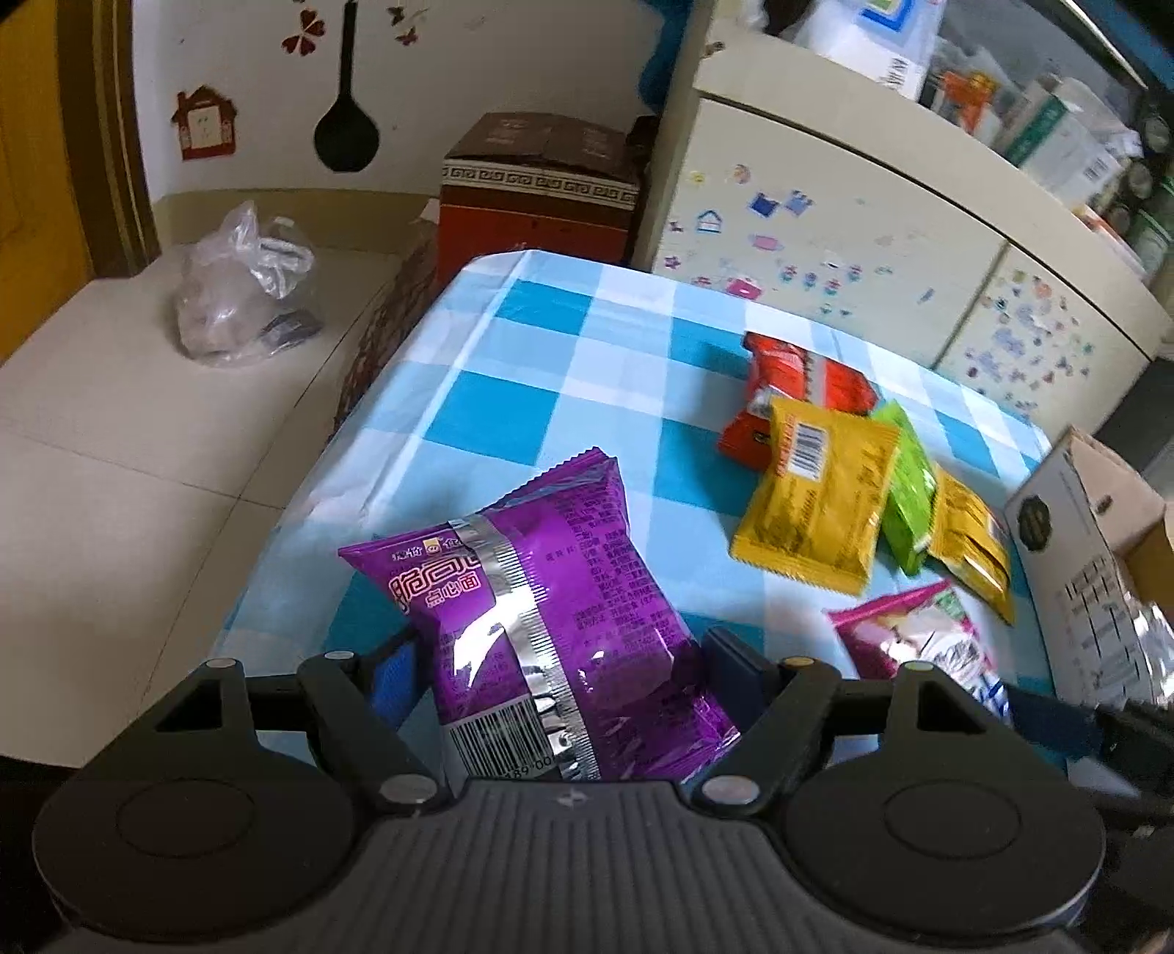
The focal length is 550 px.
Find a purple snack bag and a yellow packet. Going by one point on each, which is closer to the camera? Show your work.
Purple snack bag: pixel (564, 660), depth ≈ 12.5 cm
Yellow packet: pixel (813, 518), depth ≈ 22.4 cm
Compare the depths: 12.5 < 22.4
Closer: purple snack bag
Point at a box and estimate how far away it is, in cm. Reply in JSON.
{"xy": [527, 180], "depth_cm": 49.5}
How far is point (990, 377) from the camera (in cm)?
38.4
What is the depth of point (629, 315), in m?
0.344
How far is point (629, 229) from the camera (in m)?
0.533
